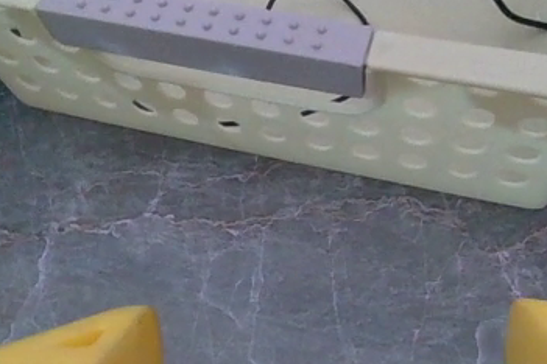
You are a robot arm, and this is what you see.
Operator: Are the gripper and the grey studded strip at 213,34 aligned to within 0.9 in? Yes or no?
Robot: no
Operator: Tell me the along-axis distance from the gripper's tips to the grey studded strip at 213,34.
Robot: 5.8 cm
